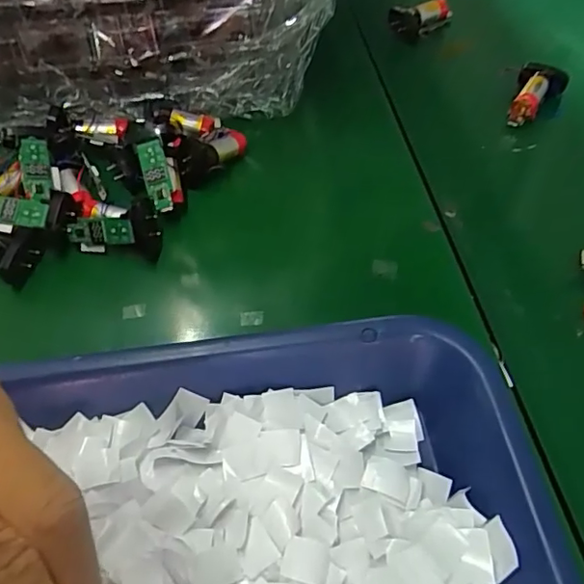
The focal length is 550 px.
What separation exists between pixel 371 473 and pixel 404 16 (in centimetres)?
37.1

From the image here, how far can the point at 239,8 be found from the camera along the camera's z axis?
0.332 metres

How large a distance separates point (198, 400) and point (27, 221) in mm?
154

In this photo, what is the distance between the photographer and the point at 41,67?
34.1cm

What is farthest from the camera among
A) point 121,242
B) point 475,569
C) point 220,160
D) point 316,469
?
point 220,160

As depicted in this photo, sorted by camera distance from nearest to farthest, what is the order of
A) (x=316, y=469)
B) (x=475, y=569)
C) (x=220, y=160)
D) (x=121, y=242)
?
1. (x=475, y=569)
2. (x=316, y=469)
3. (x=121, y=242)
4. (x=220, y=160)

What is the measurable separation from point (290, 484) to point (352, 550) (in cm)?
3.5

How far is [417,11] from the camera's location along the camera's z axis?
0.438 meters

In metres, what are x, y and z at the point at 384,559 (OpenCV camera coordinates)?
(0.036, 0.105, 0.215)

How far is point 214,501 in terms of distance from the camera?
0.223 m

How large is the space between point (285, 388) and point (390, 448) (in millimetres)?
54

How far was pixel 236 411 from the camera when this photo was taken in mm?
245

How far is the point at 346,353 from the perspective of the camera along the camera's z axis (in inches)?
9.99

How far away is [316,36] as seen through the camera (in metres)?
0.351

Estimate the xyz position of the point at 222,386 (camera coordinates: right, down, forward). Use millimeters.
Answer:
(-32, 43, 250)

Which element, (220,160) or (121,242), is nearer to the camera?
(121,242)

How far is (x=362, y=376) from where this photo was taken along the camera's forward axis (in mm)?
257

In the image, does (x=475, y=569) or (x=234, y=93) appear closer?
(x=475, y=569)

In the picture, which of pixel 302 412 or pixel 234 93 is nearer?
pixel 302 412

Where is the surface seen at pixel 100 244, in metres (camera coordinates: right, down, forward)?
(-0.111, -0.028, 0.316)

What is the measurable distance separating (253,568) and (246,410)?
0.064 metres

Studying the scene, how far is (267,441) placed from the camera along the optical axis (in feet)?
0.780

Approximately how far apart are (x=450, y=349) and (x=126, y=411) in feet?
0.495
